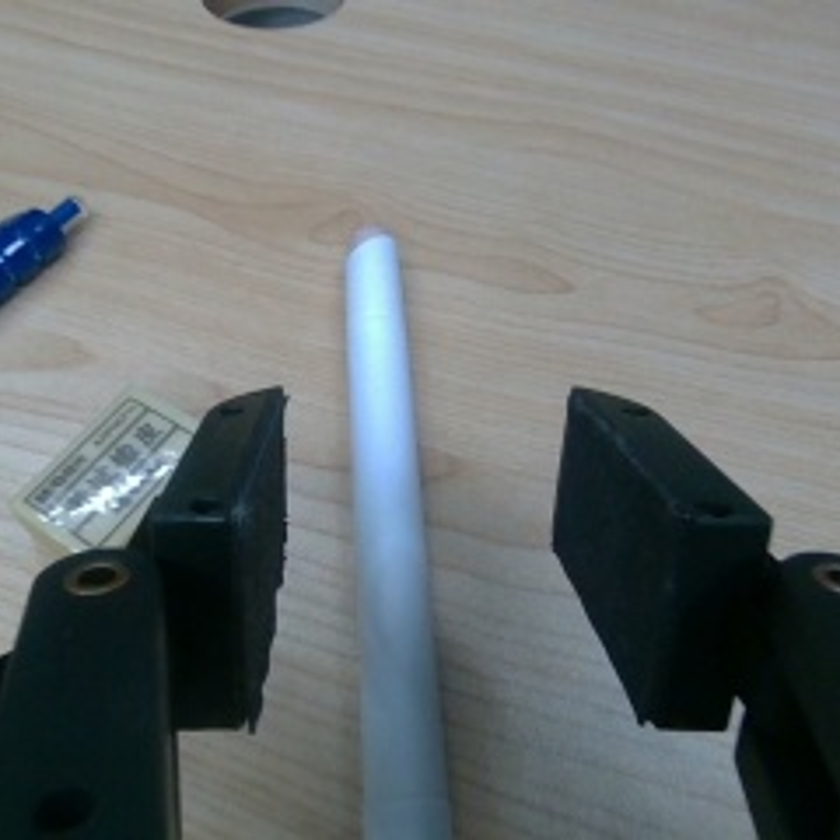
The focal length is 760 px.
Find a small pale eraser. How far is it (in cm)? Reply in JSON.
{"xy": [78, 505], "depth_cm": 13.1}
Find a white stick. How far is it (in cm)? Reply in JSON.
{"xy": [404, 778], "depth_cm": 10.9}
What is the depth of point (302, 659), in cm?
12.9
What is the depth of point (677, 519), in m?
0.071
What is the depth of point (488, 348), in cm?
16.9
